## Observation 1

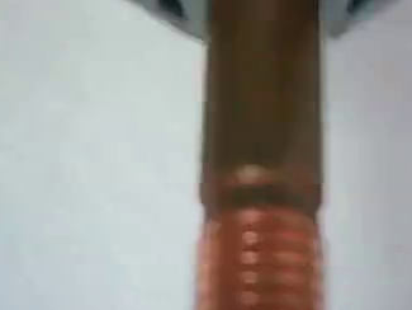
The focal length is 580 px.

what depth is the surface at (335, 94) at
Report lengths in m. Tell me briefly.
About 0.162 m from the camera.
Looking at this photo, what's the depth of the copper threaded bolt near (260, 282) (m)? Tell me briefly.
The camera is 0.072 m from the copper threaded bolt near (260, 282).
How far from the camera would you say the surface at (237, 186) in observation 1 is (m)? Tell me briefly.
It's 0.076 m away.
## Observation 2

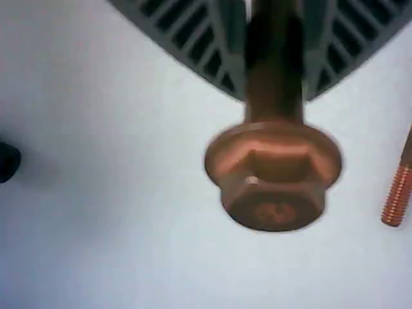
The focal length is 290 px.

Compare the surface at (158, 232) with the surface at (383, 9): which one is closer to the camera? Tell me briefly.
Going with the surface at (383, 9).
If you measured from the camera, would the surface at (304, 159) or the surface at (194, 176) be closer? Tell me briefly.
Pretty sure it's the surface at (304, 159).
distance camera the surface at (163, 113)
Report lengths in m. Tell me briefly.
Estimated at 0.279 m.
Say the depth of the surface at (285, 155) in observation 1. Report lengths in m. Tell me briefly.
Roughly 0.076 m.
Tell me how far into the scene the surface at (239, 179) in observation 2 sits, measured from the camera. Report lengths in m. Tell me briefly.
Approximately 0.065 m.
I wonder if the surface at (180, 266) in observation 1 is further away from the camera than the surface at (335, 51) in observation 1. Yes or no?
Yes
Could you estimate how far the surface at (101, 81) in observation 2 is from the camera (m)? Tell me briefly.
I'd estimate 0.272 m.
